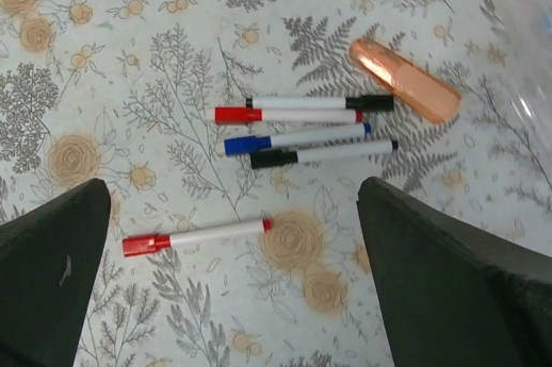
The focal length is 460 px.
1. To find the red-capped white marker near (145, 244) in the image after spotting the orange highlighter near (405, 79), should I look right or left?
Left.
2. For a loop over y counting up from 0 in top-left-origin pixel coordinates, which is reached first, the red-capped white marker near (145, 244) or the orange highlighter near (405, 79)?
The orange highlighter.
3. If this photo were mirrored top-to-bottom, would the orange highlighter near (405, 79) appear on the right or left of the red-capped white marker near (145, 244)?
Right.
